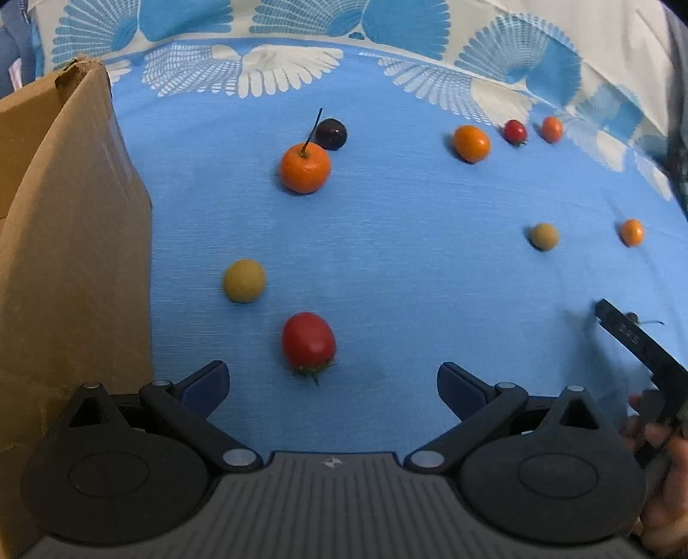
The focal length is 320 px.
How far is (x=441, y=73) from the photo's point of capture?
13.98 inches

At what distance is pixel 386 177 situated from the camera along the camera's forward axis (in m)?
0.255

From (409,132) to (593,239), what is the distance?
247mm

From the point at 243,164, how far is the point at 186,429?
0.726 ft

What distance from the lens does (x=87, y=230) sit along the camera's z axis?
0.343ft

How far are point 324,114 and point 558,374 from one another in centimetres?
31.1

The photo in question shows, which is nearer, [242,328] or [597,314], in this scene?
[242,328]

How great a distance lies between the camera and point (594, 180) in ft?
1.105

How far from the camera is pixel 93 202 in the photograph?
110 mm

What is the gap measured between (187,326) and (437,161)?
25.3 cm

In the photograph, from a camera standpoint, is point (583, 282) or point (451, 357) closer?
point (451, 357)

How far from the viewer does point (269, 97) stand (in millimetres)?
277

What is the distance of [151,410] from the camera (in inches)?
2.95

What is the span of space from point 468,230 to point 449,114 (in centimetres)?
17.1

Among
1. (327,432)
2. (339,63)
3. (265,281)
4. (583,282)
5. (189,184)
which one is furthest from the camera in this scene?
(339,63)

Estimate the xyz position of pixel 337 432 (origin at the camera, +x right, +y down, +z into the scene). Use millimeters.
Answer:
(1, 83, 170)

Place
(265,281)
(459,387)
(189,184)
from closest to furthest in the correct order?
(459,387), (265,281), (189,184)

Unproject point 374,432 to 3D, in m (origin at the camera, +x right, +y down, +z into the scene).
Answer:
(0.022, 0.085, 0.172)

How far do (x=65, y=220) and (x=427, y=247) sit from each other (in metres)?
0.224

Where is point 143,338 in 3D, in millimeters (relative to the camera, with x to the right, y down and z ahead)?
(-113, 30, 162)

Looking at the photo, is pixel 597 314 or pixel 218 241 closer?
pixel 218 241

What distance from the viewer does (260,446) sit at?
0.161 meters

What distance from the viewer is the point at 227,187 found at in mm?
228
